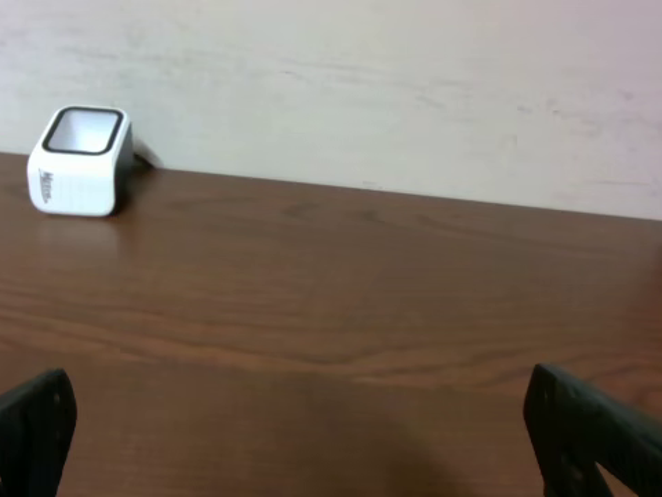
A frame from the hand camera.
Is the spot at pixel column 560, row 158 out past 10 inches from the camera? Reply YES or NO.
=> YES
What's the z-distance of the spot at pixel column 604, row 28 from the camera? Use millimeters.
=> 533 millimeters
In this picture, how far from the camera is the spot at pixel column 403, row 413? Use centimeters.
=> 30 centimeters
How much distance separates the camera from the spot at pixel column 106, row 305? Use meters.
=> 0.34 meters
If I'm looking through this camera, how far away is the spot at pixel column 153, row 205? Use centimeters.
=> 50 centimeters
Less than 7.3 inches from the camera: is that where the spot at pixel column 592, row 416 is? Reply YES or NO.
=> YES
